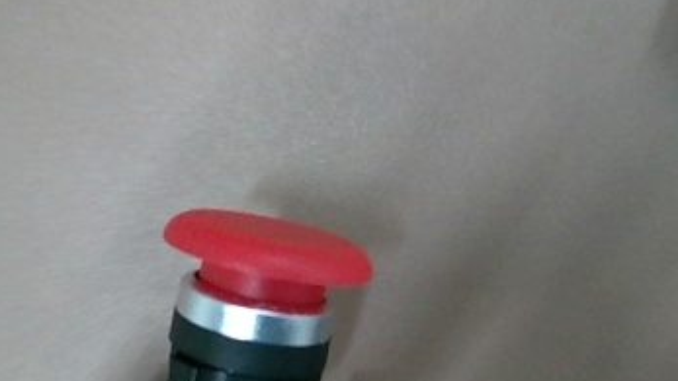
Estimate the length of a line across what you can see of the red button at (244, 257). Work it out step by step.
Actual span ≈ 3.8 cm
Opposite edges: (168, 243), (366, 281)
Span in pixels = √((366 − 168)² + (281 − 243)²) = 202 px
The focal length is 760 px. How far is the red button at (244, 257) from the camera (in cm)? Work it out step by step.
Distance from the camera = focal length × actual span ÷ span in pixels = 760 × 3.8 ÷ 202 = 14.3 cm
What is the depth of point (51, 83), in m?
0.19
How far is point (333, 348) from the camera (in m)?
0.18
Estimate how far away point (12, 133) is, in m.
0.19
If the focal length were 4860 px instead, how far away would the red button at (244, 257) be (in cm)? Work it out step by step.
Distance from the camera = focal length × actual span ÷ span in pixels = 4860 × 3.8 ÷ 202 = 91.4 cm
